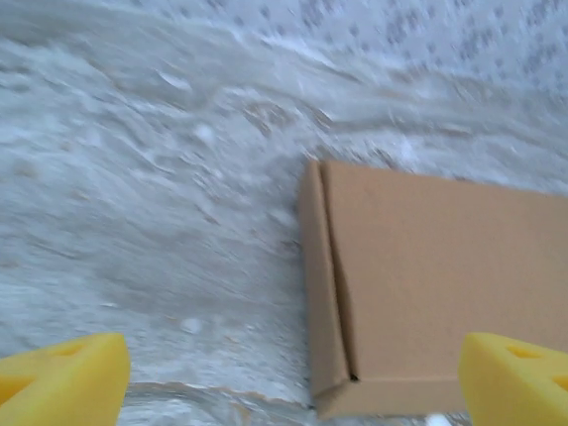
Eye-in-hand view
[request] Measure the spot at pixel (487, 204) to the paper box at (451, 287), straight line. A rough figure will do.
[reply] About 10 centimeters.
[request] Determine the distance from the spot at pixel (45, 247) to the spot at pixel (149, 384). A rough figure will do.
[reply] About 11 centimeters.
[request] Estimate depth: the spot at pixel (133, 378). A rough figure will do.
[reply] About 23 centimeters.
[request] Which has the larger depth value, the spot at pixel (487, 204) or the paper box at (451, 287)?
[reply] The spot at pixel (487, 204).
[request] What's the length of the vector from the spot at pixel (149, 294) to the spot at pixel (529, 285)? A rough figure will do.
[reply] About 27 centimeters.
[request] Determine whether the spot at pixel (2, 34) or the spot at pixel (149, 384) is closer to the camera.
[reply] The spot at pixel (149, 384).
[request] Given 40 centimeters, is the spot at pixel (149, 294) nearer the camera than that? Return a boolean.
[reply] True
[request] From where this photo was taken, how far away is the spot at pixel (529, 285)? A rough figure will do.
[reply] About 28 centimeters.
